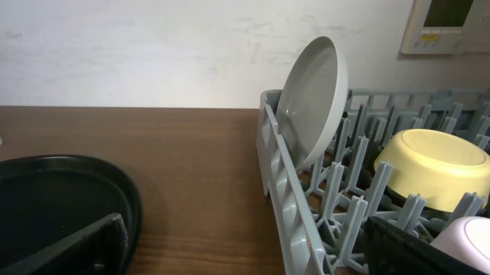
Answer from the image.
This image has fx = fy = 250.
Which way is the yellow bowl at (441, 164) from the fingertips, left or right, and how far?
right 20.5 cm
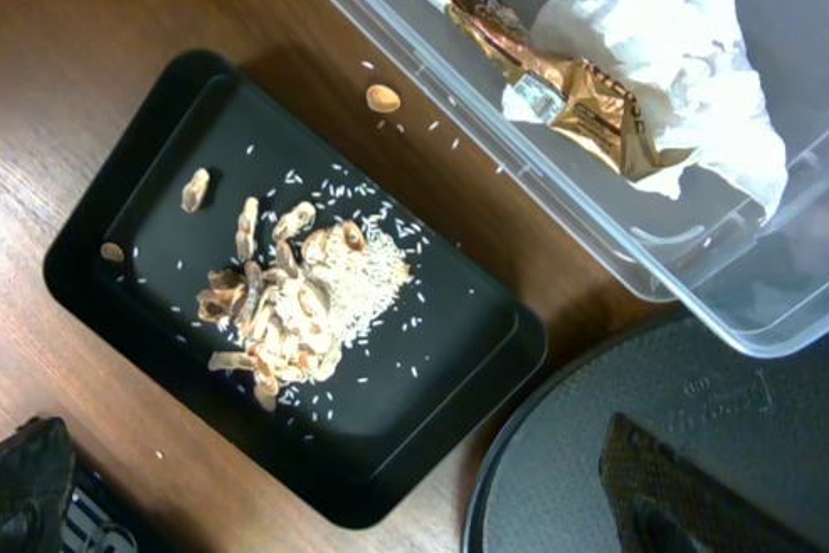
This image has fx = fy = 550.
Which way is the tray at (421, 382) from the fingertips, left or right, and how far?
right 5.2 cm
